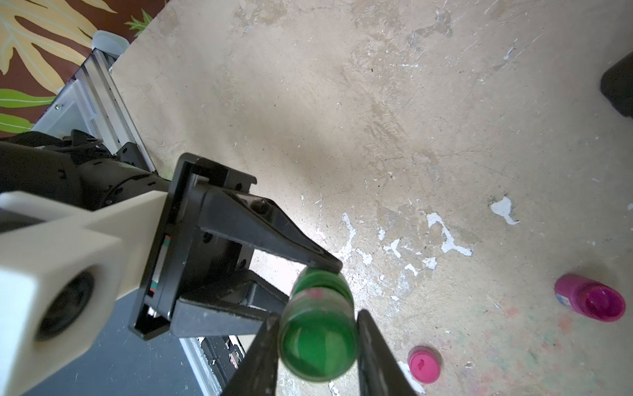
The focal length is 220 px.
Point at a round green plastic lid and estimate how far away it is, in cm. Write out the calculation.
Location: (316, 346)
Endpoints: (279, 324), (356, 324)
Size in pixels = 356 − 279 = 77 px
Actual size ≈ 3.0 cm
Distance = focal length × actual size / size in pixels = 220 × 3.0 / 77 = 8.6 cm
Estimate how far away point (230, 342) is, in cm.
33.1
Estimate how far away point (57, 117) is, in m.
0.443
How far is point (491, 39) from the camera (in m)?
0.265
